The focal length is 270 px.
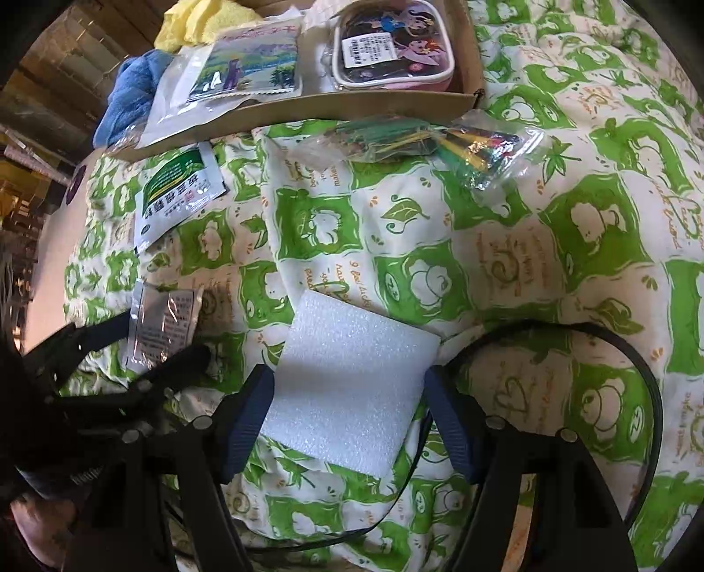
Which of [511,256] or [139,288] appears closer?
[511,256]

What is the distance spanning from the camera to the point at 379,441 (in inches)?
4.41

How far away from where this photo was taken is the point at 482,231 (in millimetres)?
109

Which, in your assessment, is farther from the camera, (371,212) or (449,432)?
(371,212)

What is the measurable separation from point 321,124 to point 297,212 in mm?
60

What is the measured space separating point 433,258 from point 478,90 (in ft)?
0.329

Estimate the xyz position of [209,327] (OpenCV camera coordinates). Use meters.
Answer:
(-0.082, 0.018, 0.141)

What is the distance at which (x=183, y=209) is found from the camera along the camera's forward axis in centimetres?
14.9

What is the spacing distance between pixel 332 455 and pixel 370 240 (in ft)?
0.343

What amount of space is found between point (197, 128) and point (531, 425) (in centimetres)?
25.8

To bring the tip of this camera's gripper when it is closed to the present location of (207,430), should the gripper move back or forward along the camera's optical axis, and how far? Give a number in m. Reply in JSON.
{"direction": "back", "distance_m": 0.061}

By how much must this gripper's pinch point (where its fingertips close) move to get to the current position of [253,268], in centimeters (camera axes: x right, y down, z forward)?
(-5.5, -5.1, 1.1)

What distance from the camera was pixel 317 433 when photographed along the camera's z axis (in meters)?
0.117

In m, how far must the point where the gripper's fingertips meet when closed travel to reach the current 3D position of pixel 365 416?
0.024

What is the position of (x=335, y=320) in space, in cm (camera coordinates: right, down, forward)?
(-0.8, 1.1, 12.2)

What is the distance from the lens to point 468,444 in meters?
0.066

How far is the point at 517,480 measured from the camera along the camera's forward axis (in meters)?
0.048

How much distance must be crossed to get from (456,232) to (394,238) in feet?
0.095

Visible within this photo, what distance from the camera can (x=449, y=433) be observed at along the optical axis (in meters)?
0.079

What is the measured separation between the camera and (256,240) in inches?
5.58

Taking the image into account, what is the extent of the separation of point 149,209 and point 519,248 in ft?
0.772

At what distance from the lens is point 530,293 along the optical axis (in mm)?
98

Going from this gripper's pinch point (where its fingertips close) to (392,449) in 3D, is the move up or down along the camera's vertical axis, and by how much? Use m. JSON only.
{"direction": "down", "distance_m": 0.034}

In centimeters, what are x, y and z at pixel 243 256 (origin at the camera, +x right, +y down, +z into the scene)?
(-6.1, -2.2, 14.2)
